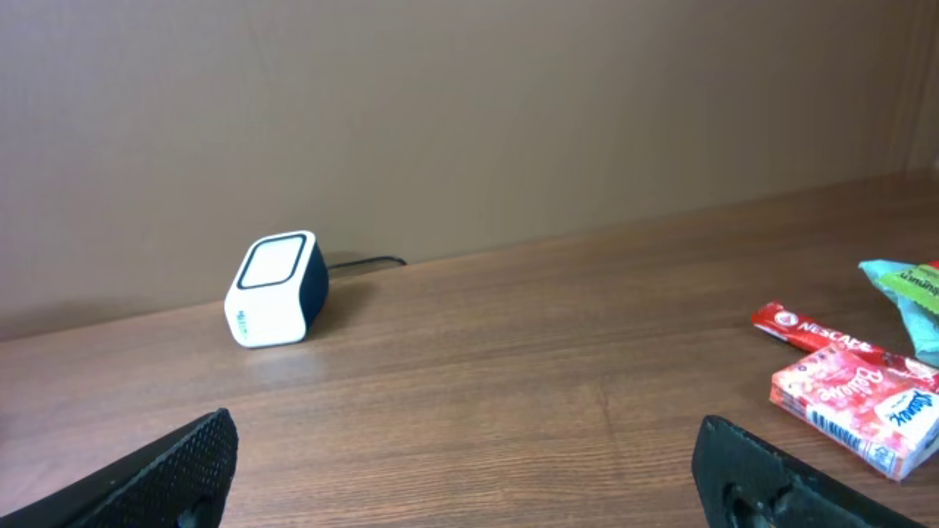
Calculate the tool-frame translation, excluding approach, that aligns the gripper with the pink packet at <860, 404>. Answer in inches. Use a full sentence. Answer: In the tool frame, pointing the fingers straight at the pink packet at <860, 404> calls for a shift of 9.0 in right and 4.6 in down.
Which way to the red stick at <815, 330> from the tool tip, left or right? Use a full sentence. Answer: In the photo, the red stick at <815, 330> is found to the right of the gripper.
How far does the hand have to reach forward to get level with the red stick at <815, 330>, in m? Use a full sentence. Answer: In the gripper's forward direction, the gap from the tips to the red stick at <815, 330> measures 0.225 m.
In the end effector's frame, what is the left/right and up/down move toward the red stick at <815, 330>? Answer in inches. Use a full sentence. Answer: To line the gripper up with the red stick at <815, 330> in its own frame, it should move 10.1 in right and 4.7 in down.
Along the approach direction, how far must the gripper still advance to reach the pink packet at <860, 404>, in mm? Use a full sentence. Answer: The along-axis distance from the fingertips to the pink packet at <860, 404> works out to 145 mm.
